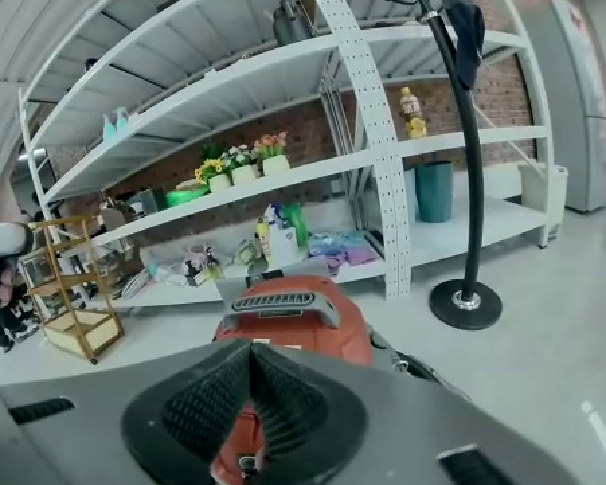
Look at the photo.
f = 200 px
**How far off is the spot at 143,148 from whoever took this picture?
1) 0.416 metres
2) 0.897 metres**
2

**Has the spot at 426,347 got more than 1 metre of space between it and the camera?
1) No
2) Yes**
1

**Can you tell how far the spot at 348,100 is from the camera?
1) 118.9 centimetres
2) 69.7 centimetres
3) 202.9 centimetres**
1

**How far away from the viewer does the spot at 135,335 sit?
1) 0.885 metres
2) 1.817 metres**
1

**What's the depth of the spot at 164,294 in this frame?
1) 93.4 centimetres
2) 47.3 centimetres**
1

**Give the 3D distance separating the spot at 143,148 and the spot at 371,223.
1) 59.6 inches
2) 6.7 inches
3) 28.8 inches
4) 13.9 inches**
1

